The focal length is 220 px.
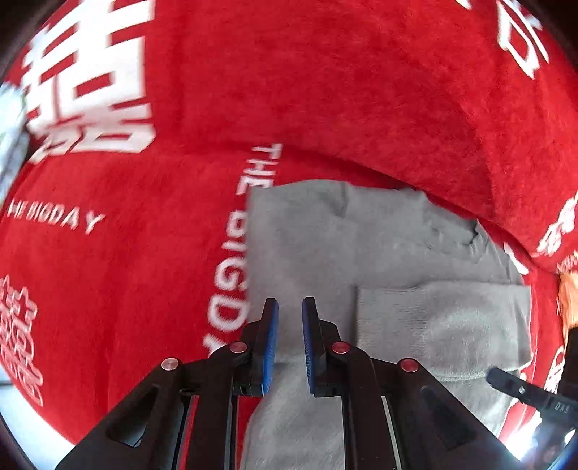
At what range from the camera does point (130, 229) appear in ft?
0.67

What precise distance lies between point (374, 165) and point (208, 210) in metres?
0.21

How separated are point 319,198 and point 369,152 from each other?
3.69 inches

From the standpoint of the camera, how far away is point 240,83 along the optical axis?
7.50 inches

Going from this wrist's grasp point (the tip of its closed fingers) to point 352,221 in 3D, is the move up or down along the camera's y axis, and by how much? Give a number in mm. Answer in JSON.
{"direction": "up", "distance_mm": 58}

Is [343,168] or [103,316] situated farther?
[343,168]

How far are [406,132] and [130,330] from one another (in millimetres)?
348

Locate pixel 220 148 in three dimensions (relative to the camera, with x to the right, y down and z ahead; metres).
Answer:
(-0.088, -0.124, 0.257)

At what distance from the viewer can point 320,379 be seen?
7.6 cm

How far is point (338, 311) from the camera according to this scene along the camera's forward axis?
0.575 ft

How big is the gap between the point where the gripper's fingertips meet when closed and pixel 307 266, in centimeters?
6.2

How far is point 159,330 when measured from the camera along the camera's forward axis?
17.3cm

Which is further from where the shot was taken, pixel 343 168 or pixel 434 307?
pixel 343 168

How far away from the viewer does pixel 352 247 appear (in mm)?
201

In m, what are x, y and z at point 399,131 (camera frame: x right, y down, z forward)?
(0.116, -0.121, 0.194)

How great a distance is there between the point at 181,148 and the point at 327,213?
0.21 metres

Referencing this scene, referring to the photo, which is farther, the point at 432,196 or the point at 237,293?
the point at 432,196

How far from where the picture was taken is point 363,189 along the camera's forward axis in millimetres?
225

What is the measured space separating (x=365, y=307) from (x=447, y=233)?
15.3cm

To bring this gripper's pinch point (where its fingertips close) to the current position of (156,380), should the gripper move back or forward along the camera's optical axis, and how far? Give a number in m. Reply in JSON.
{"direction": "back", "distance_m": 0.072}

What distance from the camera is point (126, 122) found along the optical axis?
0.24 meters

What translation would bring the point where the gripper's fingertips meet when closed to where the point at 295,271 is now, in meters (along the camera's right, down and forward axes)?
(0.005, -0.014, 0.056)

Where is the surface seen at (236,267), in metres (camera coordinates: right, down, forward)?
(-0.048, 0.019, 0.197)

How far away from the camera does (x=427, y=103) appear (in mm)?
152

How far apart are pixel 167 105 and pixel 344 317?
32.3 cm
